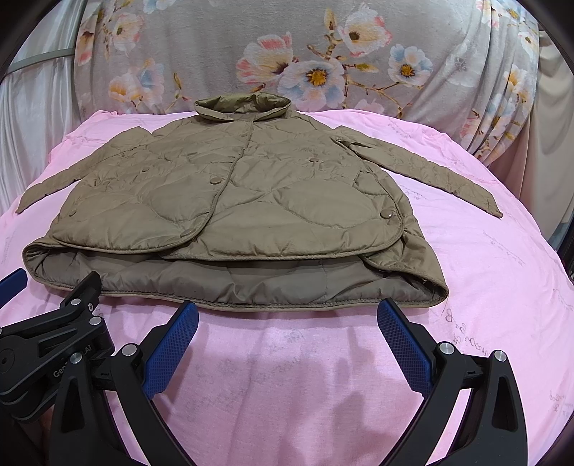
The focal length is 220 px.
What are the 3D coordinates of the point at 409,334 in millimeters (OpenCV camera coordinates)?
(51, 39, 77)

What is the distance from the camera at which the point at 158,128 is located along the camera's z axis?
0.469 metres

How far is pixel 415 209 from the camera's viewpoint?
28.2cm

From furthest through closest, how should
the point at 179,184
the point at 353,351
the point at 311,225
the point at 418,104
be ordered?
the point at 418,104, the point at 179,184, the point at 311,225, the point at 353,351

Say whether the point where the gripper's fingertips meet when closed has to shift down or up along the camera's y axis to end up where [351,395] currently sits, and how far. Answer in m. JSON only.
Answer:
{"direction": "down", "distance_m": 0.059}

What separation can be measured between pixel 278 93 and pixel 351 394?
773mm

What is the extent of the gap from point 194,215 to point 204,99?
1.671 feet

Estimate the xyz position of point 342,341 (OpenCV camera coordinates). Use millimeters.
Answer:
(36, 68, 136)

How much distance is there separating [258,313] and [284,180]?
14.6cm

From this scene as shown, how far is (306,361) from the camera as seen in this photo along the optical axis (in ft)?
0.412

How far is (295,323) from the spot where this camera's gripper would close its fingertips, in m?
0.025

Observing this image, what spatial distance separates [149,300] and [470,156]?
958mm

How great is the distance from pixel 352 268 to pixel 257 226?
7.8 cm

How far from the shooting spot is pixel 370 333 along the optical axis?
13.9 cm

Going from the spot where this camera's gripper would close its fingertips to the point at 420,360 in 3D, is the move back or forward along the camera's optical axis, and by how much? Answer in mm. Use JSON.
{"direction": "back", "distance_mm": 66}

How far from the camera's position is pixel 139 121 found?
529mm

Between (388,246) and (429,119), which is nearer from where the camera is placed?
(388,246)

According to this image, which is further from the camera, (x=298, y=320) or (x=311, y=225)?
(x=311, y=225)

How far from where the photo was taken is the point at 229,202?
195 millimetres

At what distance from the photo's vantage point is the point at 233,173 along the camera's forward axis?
241 mm

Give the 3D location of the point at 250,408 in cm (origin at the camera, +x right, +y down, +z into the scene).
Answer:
(-2.2, 9.8, 10.1)

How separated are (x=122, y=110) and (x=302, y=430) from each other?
1.022 meters

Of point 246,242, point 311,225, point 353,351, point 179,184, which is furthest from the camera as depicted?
point 179,184

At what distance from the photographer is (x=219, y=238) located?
0.155m

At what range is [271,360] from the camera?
0.125 m

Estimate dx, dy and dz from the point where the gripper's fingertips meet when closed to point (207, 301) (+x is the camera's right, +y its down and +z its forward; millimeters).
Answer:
(-53, 2, 1)

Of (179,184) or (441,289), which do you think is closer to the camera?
(441,289)
